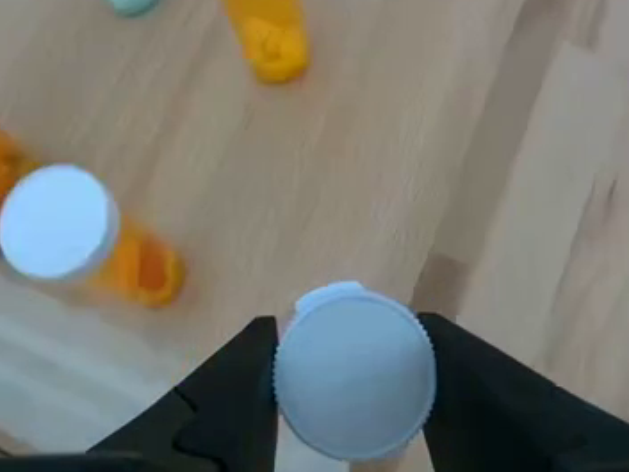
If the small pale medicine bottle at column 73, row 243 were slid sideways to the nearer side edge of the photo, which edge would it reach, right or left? left
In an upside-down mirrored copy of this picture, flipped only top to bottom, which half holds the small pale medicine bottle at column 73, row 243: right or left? left
